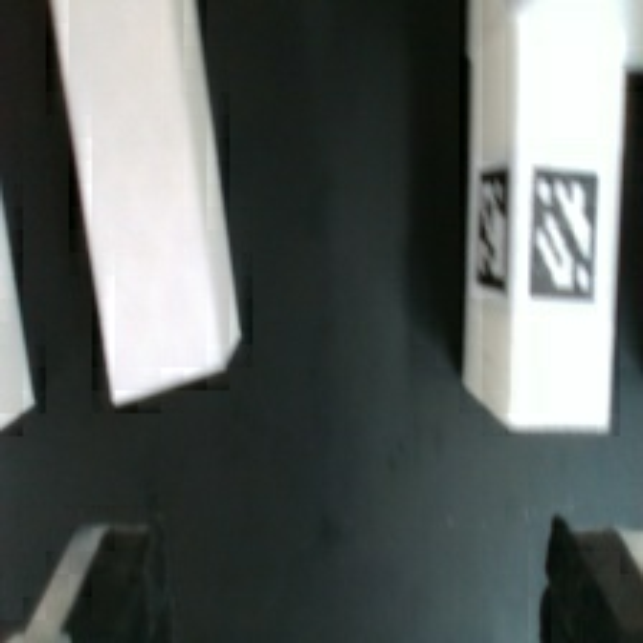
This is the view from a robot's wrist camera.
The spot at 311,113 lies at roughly 6.0 in from the camera.
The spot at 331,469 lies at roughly 6.3 in from the camera.
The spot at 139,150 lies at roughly 4.9 in from the camera.
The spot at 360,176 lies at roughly 6.0 in from the camera.
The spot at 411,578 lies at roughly 6.4 in from the camera.
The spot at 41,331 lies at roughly 6.1 in from the camera.
